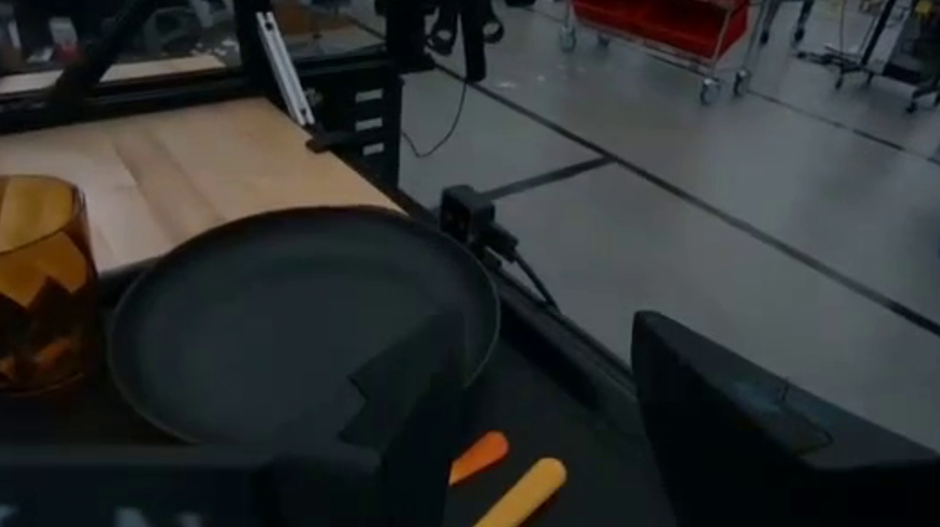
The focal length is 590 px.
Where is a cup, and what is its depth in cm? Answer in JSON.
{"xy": [11, 274], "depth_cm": 29.9}
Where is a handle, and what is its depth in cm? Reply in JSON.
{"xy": [544, 477], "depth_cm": 33.8}
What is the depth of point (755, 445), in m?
0.07
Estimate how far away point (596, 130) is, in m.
2.83
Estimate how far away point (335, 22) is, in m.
3.05
